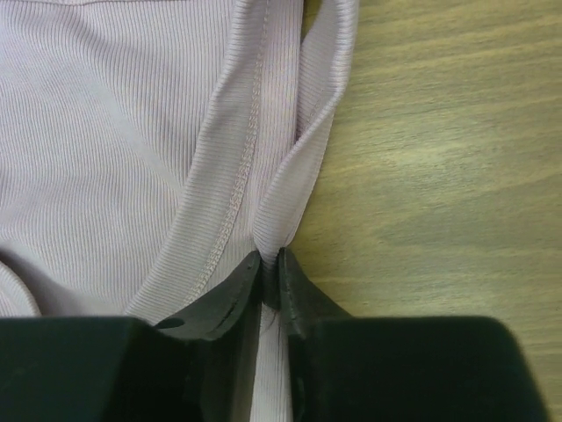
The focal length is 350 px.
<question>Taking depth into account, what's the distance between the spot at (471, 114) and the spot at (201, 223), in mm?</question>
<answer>121 mm</answer>
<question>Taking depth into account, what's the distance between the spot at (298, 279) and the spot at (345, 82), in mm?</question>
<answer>82 mm</answer>
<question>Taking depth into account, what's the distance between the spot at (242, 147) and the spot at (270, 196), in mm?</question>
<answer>24 mm</answer>
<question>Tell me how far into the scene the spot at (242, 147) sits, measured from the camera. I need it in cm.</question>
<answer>15 cm</answer>
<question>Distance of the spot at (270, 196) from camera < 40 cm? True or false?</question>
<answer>true</answer>
